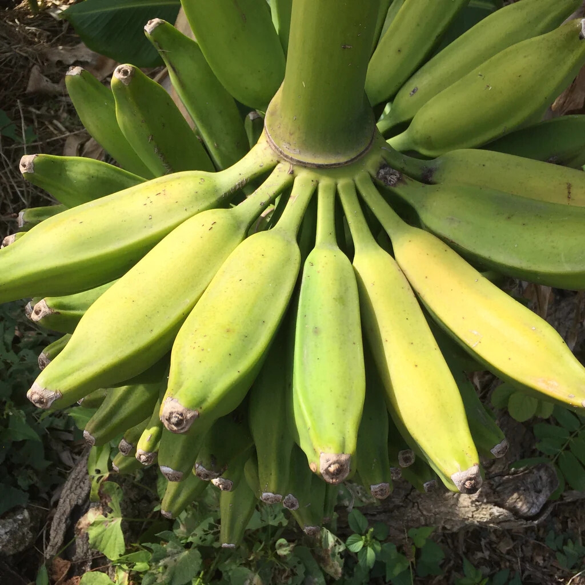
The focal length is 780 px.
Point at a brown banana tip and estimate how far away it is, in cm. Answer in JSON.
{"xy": [177, 416], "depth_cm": 36.6}
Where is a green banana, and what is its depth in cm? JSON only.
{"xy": [406, 354], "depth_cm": 40.5}
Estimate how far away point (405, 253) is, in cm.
43.9
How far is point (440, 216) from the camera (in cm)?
44.6
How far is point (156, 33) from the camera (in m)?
0.47
